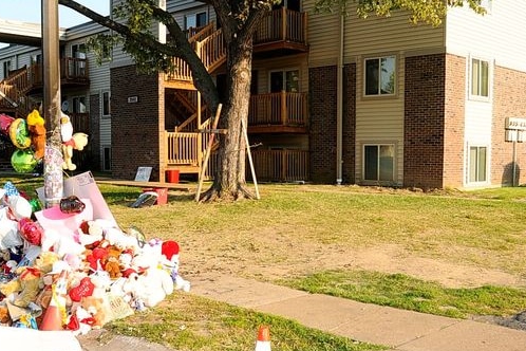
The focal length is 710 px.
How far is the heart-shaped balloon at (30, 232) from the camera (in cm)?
716.2
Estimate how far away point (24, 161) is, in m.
8.156
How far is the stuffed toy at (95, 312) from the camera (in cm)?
685.9
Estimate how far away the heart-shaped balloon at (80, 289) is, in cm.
683.2
